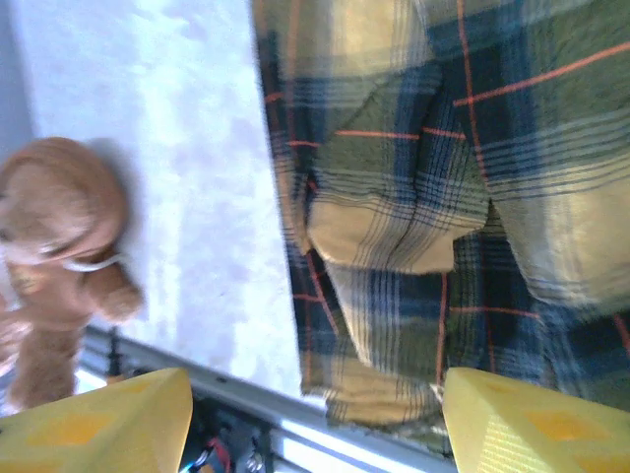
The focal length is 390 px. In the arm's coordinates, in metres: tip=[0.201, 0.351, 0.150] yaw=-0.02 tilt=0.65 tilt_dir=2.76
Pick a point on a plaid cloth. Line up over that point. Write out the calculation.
Plaid cloth: at (449, 135)
Where the gripper would land: (450, 271)
Offset right in the image ≈ -0.011 m
Offset up in the image ≈ 0.062 m
Image right, in the arm's axes = (cos(yaw), sin(yaw)) = (cos(-0.02), sin(-0.02)) = (1.000, -0.020)
Image up, in the arm's axes = (-sin(yaw), cos(yaw)) = (0.020, 1.000)
Move = offset right * image right + offset up * image up = -0.011 * (1.000, -0.020) + 0.062 * (0.020, 1.000) = (-0.010, 0.062) m
Target = tip + move = (0.201, 0.351) + (-0.010, 0.062) = (0.191, 0.413) m
Distance to move = sqrt((-0.010)^2 + 0.062^2) = 0.063 m
Lined up to begin with (within 0.02 m)? 0.063 >= 0.02, so no
